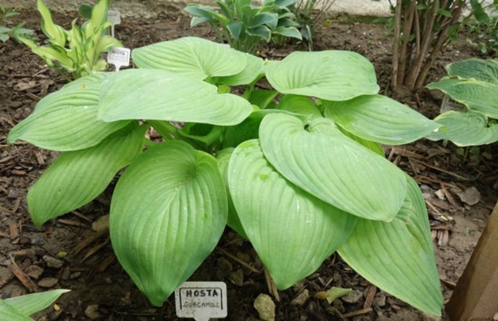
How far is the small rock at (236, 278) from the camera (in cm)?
120.2
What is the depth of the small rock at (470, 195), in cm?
154.7
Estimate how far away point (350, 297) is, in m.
1.20
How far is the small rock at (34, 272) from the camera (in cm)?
119.3
